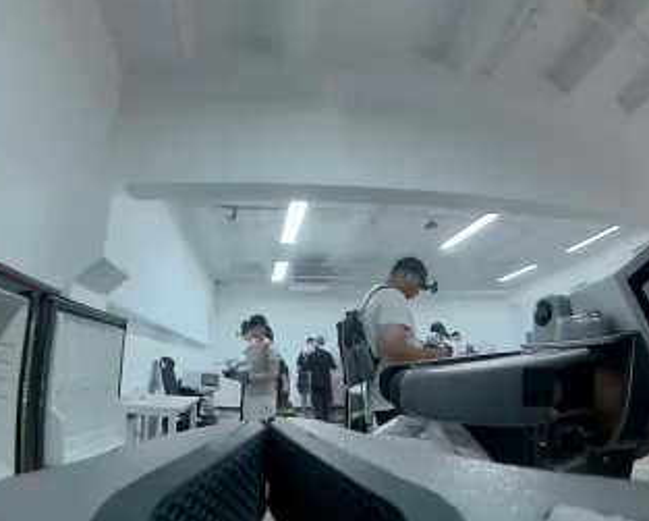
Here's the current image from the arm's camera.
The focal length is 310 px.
Checking: how far is the surface at (405, 150) from the surface at (438, 189)?
0.37 m

Give the depth of the surface at (291, 208) relative to the camera.
3.71 m

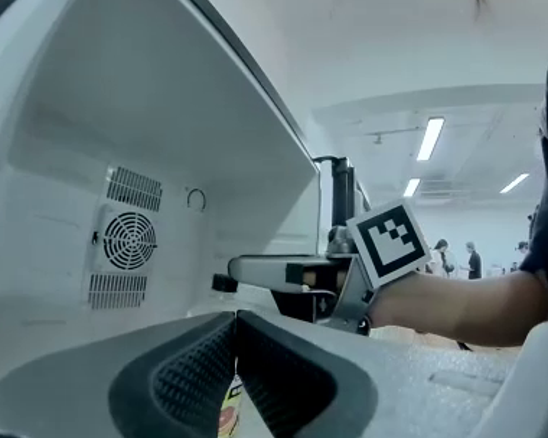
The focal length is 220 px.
Checking: how far is the surface at (289, 268) from the surface at (222, 75)?
0.19 m

Give the depth of the surface at (258, 123) relative to the camera.
0.22 m

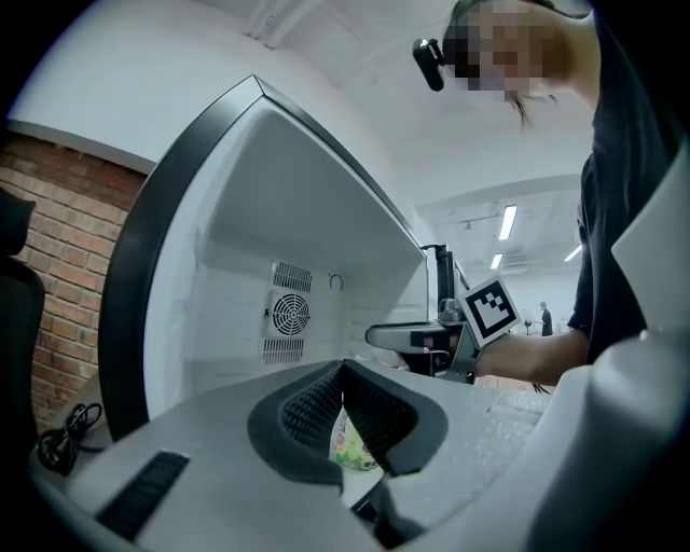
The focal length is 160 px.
Checking: how far is the surface at (317, 281) from the surface at (421, 292)?
0.23 m

Give the depth of the surface at (452, 139) relative to the camera.
1.26 m

